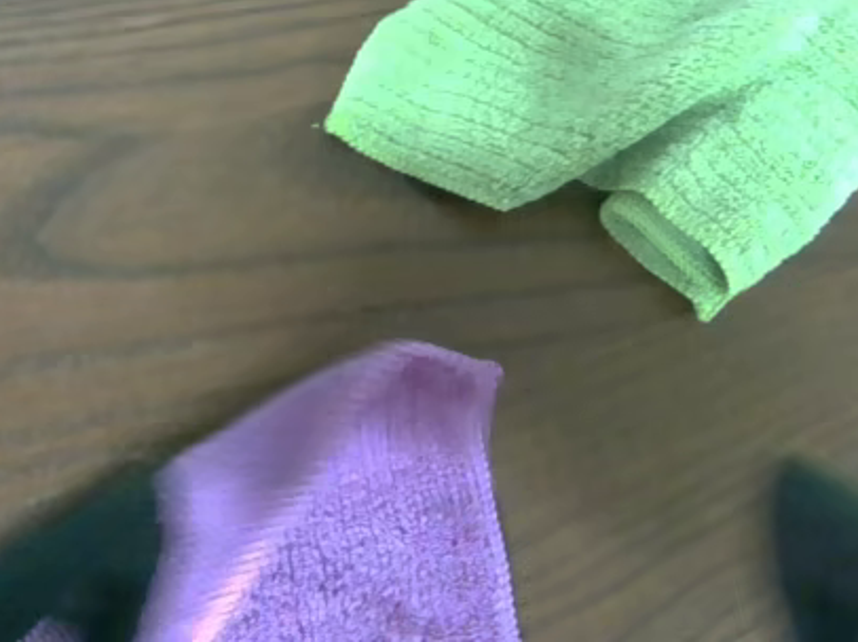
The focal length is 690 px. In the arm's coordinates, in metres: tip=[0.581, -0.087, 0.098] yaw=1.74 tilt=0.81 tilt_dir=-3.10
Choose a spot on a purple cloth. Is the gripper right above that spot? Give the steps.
Purple cloth: pixel (332, 543)
Where the gripper would land: (408, 518)
Error right in the picture: about -0.020 m
Error up in the picture: about -0.007 m
Picture right, in the arm's axes = (cos(yaw), sin(yaw)) = (cos(1.74), sin(1.74)) = (-0.168, 0.986)
Picture up, in the arm's axes = (-sin(yaw), cos(yaw)) = (-0.986, -0.168)
Move = error right * picture right + error up * picture up = -0.020 * (-0.168, 0.986) + (-0.007) * (-0.986, -0.168) = (0.010, -0.019) m
Target = tip + move = (0.581, -0.087) + (0.010, -0.019) = (0.591, -0.106) m
Length of the move = sqrt(0.010^2 + (-0.019)^2) = 0.021 m
Lined up (within 0.02 m)? 0.021 >= 0.02, so no
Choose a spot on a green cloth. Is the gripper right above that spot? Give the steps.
Green cloth: pixel (719, 70)
Where the gripper would land: (408, 518)
Error right in the picture: about 0.088 m
Error up in the picture: about 0.128 m
Picture right, in the arm's axes = (cos(yaw), sin(yaw)) = (cos(1.74), sin(1.74)) = (-0.168, 0.986)
Picture up, in the arm's axes = (-sin(yaw), cos(yaw)) = (-0.986, -0.168)
Move = error right * picture right + error up * picture up = 0.088 * (-0.168, 0.986) + 0.128 * (-0.986, -0.168) = (-0.141, 0.065) m
Target = tip + move = (0.581, -0.087) + (-0.141, 0.065) = (0.440, -0.022) m
Length of the move = sqrt((-0.141)^2 + 0.065^2) = 0.155 m
Lined up (within 0.02 m)? 0.155 >= 0.02, so no
